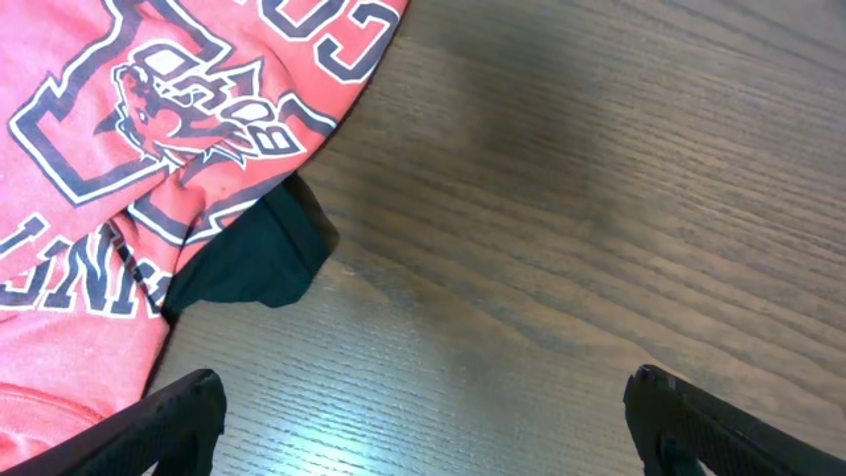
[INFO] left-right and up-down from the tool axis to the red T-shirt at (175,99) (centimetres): left 12, then up 4
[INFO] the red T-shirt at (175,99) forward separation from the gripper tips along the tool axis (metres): 0.14
